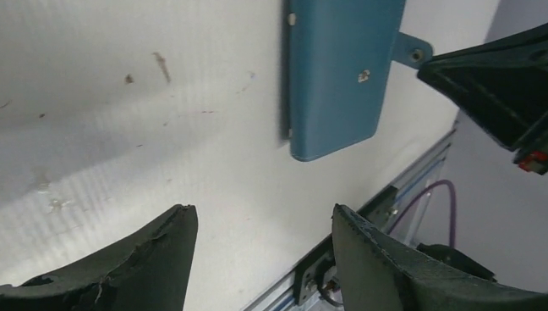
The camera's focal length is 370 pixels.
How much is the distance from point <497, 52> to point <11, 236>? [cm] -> Straight line: 26.7 cm.
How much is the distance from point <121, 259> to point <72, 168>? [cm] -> Straight line: 8.2 cm.
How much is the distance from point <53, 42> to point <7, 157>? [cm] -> Straight line: 4.4 cm.
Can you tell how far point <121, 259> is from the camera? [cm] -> The camera is 8.6 cm from point <121, 259>.
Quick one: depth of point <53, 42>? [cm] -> Somewhere near 12.6 cm.
